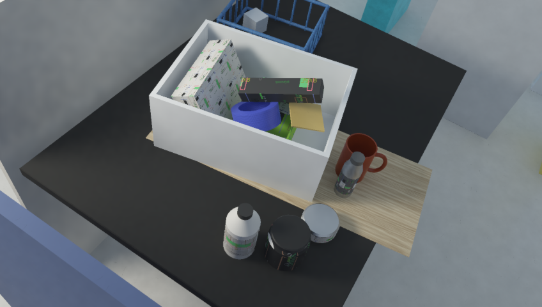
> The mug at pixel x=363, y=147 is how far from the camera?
About 43.5 inches.
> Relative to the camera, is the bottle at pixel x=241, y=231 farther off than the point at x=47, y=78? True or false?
False.
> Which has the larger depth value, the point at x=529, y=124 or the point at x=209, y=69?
The point at x=529, y=124.
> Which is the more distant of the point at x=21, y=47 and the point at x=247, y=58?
The point at x=247, y=58.
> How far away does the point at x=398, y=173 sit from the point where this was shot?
About 45.3 inches.
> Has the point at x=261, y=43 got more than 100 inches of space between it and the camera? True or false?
False.
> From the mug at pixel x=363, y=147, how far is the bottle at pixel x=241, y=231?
About 15.7 inches.
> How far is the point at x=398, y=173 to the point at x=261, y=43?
About 18.7 inches.
